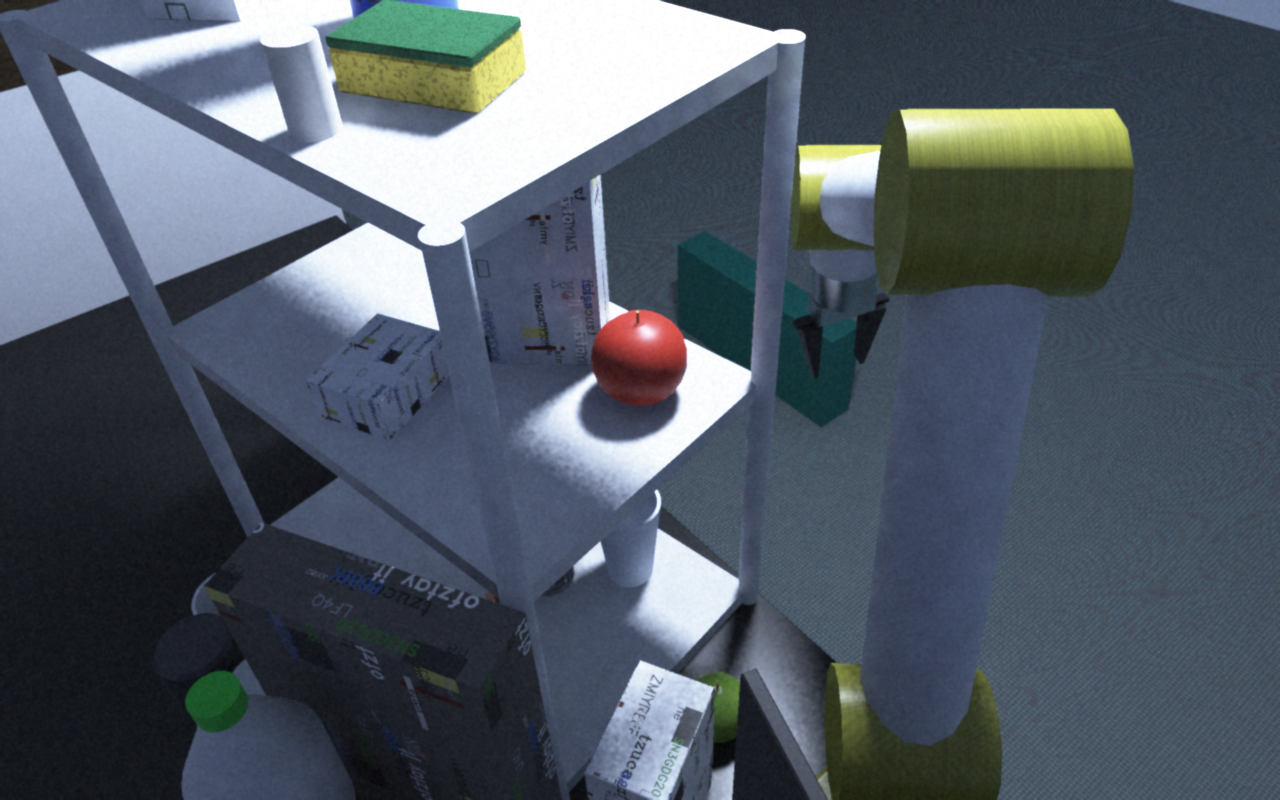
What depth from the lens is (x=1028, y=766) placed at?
5.628 ft

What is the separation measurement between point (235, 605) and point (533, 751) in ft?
0.738

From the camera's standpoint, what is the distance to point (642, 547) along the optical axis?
2.950ft

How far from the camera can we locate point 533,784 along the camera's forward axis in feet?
2.241

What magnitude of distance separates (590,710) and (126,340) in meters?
0.877

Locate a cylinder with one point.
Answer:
(302, 83)

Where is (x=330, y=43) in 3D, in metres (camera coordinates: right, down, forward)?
(-0.168, -0.193, 0.514)

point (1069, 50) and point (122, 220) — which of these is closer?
point (122, 220)

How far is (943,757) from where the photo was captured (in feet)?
1.984

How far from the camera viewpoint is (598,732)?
832 millimetres

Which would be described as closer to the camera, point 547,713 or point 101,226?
point 547,713

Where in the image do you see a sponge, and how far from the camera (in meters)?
(428, 55), 0.495 meters

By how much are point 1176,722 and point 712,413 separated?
1524mm

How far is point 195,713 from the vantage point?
533mm

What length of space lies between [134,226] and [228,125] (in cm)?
96.5

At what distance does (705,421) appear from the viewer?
0.722 meters

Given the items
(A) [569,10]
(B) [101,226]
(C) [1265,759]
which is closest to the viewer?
(A) [569,10]

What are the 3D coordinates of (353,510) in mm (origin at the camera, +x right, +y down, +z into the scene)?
(-312, 120, 1033)

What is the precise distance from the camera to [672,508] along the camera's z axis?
7.211 ft
